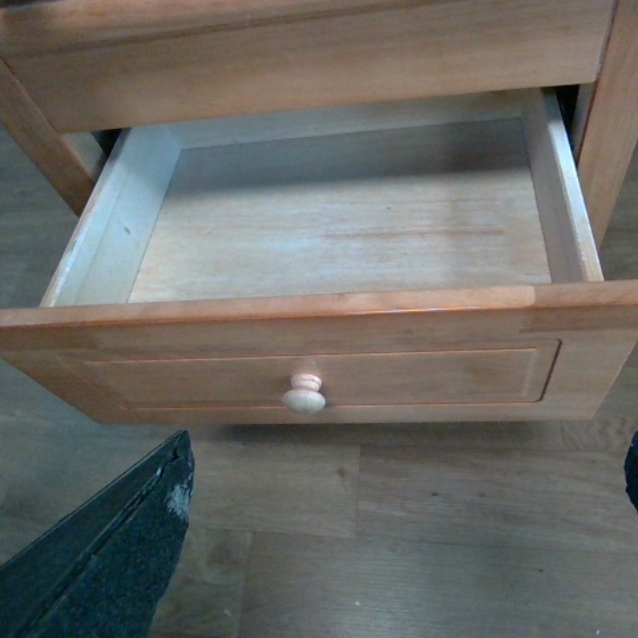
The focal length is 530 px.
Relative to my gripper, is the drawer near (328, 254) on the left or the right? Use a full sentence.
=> With the gripper as reference, the drawer near (328, 254) sits to the left.
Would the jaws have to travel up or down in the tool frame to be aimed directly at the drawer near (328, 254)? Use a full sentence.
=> For pointing at the drawer near (328, 254), the required vertical shift in the end effector's frame is down.
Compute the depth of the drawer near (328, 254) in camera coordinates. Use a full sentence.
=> The drawer near (328, 254) has a depth from the camera of 43.1 cm.
